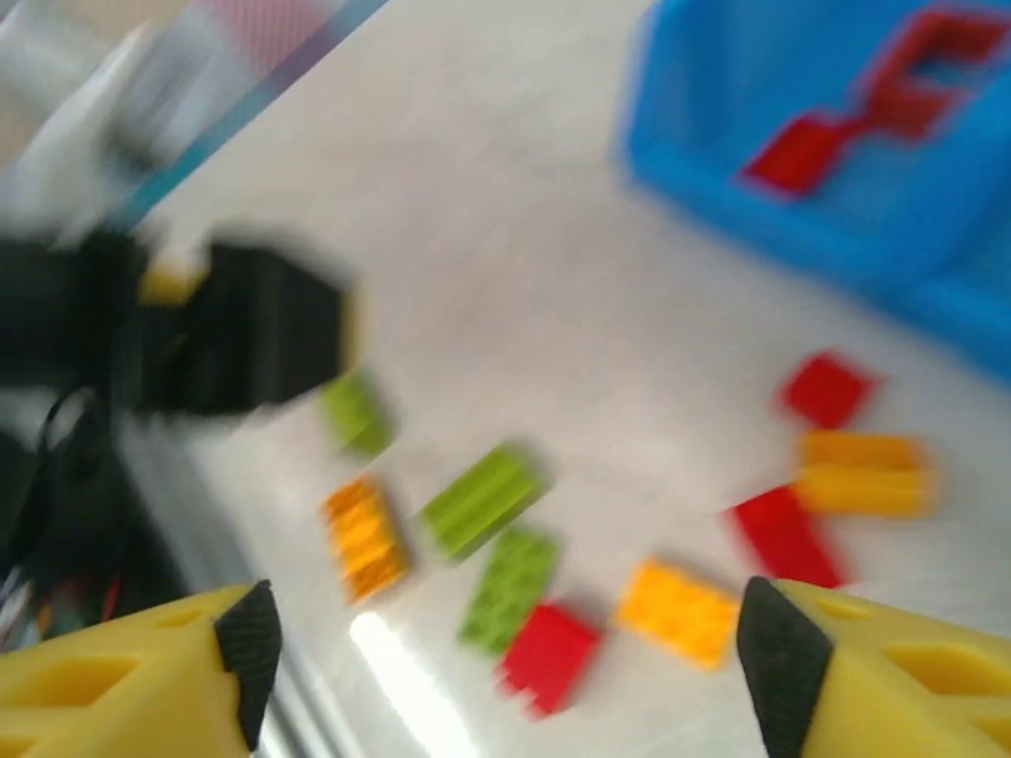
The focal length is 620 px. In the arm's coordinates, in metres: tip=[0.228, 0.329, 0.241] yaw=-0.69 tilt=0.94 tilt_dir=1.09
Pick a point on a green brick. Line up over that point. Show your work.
Green brick: pixel (517, 575)
Spot straight below the gripper: (643, 661)
Error right in the image ≈ -0.057 m
Error up in the image ≈ 0.041 m
Image right, in the arm's axes = (cos(yaw), sin(yaw)) = (cos(-0.69), sin(-0.69)) = (0.771, -0.637)
Image up, in the arm's axes = (-sin(yaw), cos(yaw)) = (0.637, 0.771)
Move = error right × image right + error up × image up = -0.057 × (0.771, -0.637) + 0.041 × (0.637, 0.771) = (-0.018, 0.068) m
Target = tip + move = (0.228, 0.329) + (-0.018, 0.068) = (0.210, 0.397) m
Distance to move = √((-0.018)² + 0.068²) = 0.070 m
Lined up to begin with (within 0.02 m)? 0.070 ≥ 0.02, so no
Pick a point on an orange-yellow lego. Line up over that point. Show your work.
Orange-yellow lego: pixel (686, 615)
Spot straight below the gripper: (643, 661)
Error right in the image ≈ 0.022 m
Error up in the image ≈ 0.018 m
Image right, in the arm's axes = (cos(yaw), sin(yaw)) = (cos(-0.69), sin(-0.69)) = (0.771, -0.637)
Image up, in the arm's axes = (-sin(yaw), cos(yaw)) = (0.637, 0.771)
Move = error right × image right + error up × image up = 0.022 × (0.771, -0.637) + 0.018 × (0.637, 0.771) = (0.028, 0.000) m
Target = tip + move = (0.228, 0.329) + (0.028, 0.000) = (0.256, 0.329) m
Distance to move = √(0.028² + 0.000²) = 0.028 m
Lined up to begin with (within 0.02 m)? 0.028 ≥ 0.02, so no
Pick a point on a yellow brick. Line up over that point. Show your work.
Yellow brick: pixel (869, 474)
Spot straight below the gripper: (643, 661)
Error right in the image ≈ 0.104 m
Error up in the image ≈ 0.069 m
Image right, in the arm's axes = (cos(yaw), sin(yaw)) = (cos(-0.69), sin(-0.69)) = (0.771, -0.637)
Image up, in the arm's axes = (-sin(yaw), cos(yaw)) = (0.637, 0.771)
Move = error right × image right + error up × image up = 0.104 × (0.771, -0.637) + 0.069 × (0.637, 0.771) = (0.124, -0.013) m
Target = tip + move = (0.228, 0.329) + (0.124, -0.013) = (0.352, 0.316) m
Distance to move = √(0.124² + (-0.013)²) = 0.125 m
Lined up to begin with (within 0.02 m)? 0.125 ≥ 0.02, so no
